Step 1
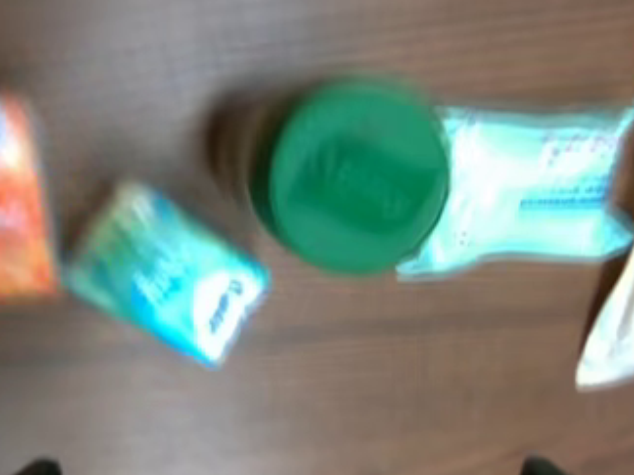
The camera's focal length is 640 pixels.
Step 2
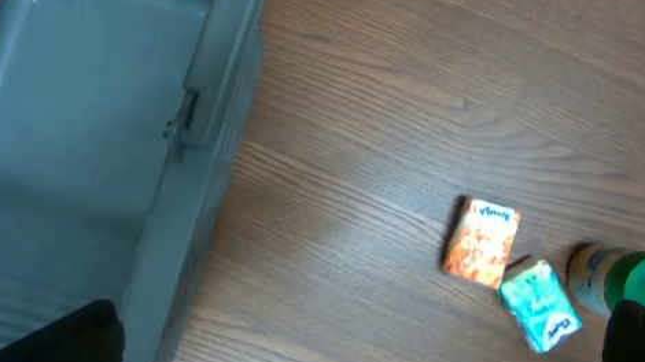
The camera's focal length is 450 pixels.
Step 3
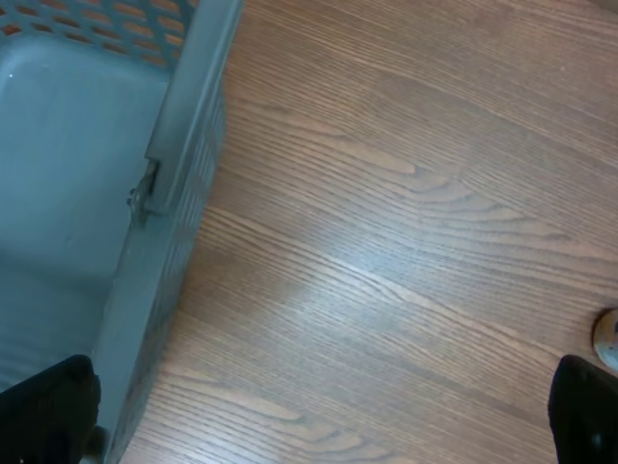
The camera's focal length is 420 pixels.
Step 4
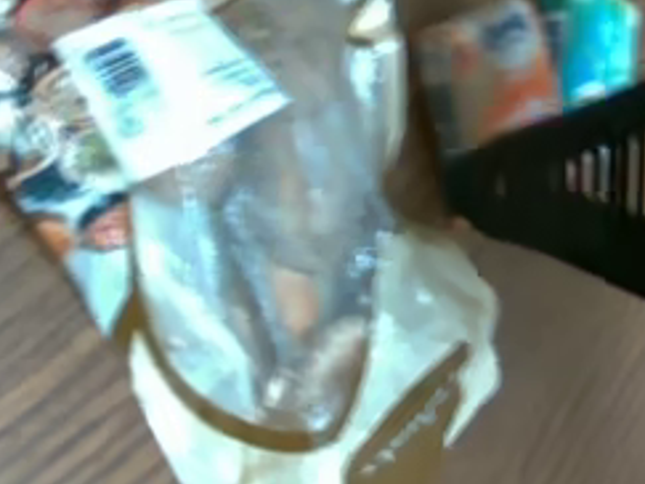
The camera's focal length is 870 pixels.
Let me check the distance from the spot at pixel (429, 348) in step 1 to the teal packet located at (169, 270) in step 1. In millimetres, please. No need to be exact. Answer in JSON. {"value_mm": 156}
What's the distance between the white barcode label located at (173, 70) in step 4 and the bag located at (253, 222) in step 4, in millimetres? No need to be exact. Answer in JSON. {"value_mm": 46}
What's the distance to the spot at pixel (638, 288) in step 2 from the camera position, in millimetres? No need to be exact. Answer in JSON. {"value_mm": 351}
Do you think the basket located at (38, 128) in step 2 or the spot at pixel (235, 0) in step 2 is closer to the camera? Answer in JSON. {"value": "spot at pixel (235, 0) in step 2"}
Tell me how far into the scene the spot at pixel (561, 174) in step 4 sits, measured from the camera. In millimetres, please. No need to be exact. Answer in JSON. {"value_mm": 218}
